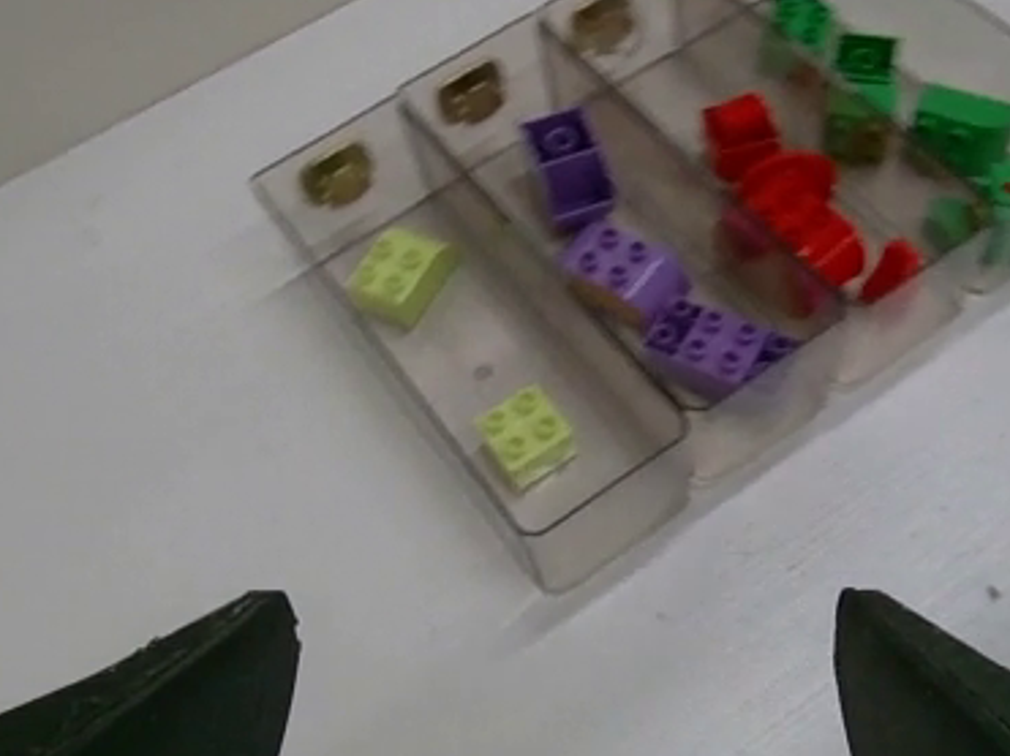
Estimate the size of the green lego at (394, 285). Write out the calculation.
Real span: about 4.3 cm
Edge pixels: (379, 316), (420, 236)
Span in pixels = sqrt((420 - 379)^2 + (316 - 236)^2) = 90 px
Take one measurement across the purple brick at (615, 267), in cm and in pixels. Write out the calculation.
Real span: about 5.4 cm
Edge pixels: (576, 243), (673, 302)
Span in pixels = sqrt((673 - 576)^2 + (302 - 243)^2) = 114 px
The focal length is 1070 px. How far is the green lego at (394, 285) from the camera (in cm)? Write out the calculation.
Distance = focal length * real span / span in pixels = 1070 * 4.3 / 90 = 51.1 cm
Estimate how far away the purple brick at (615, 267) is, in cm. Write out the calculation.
Distance = focal length * real span / span in pixels = 1070 * 5.4 / 114 = 50.7 cm
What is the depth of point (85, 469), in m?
0.49
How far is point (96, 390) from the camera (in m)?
0.51
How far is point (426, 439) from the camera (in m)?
0.48
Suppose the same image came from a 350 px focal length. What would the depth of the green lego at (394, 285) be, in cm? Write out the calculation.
Distance = focal length * real span / span in pixels = 350 * 4.3 / 90 = 16.7 cm
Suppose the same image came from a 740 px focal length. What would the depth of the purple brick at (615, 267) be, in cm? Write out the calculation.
Distance = focal length * real span / span in pixels = 740 * 5.4 / 114 = 35.1 cm
